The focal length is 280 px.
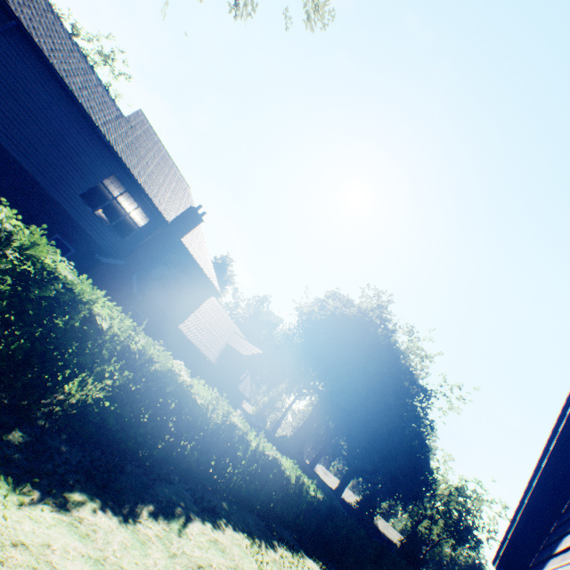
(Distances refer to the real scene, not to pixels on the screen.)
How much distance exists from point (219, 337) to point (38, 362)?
18.1 metres

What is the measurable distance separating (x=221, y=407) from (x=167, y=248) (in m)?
9.94

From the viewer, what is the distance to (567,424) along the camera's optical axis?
4973 mm

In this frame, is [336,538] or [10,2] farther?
[336,538]

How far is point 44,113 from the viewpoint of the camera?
1177cm

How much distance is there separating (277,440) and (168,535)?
102 ft

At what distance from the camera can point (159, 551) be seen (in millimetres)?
5543

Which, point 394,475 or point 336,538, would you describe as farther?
point 394,475

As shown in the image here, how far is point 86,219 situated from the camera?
537 inches

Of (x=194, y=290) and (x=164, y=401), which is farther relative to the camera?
(x=194, y=290)

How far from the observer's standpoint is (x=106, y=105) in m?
14.3

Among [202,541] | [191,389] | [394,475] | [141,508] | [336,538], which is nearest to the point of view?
[141,508]

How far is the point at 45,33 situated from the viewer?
11.7 m

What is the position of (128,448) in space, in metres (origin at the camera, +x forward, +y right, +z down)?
(7.26, -3.98, 4.16)

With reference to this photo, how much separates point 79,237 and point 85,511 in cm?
1253

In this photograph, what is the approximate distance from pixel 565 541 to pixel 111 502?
8209mm

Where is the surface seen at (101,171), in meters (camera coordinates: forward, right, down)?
(13.56, -8.75, -5.40)

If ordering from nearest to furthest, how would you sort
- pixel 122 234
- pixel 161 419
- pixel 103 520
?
1. pixel 103 520
2. pixel 161 419
3. pixel 122 234

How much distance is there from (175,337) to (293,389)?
37.5 meters

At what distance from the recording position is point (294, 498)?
45.8 feet

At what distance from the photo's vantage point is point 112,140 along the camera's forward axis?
13586 mm

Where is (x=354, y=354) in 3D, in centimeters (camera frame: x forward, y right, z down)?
(4072, 986, 986)

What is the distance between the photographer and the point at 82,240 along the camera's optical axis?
13734 mm
